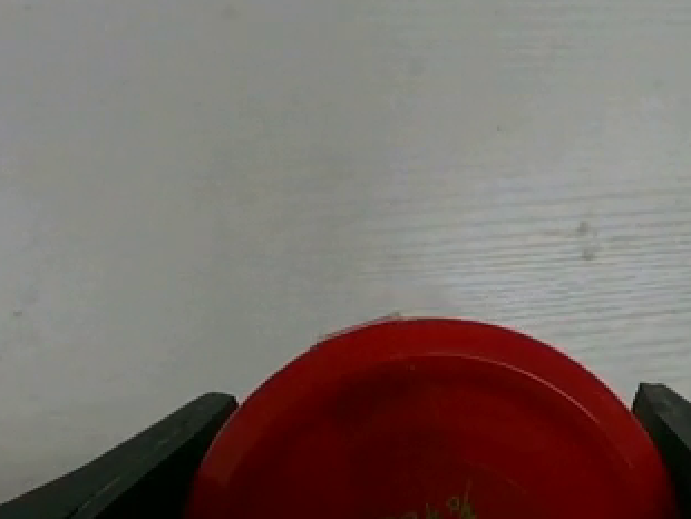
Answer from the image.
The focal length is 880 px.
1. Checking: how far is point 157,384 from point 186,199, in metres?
0.058 m
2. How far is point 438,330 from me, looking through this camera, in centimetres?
11.3 cm
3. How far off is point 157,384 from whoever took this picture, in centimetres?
27.7 cm
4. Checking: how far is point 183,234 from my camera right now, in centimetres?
28.4 cm
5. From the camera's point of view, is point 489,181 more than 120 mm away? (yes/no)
Yes
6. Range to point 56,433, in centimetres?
27.7 cm
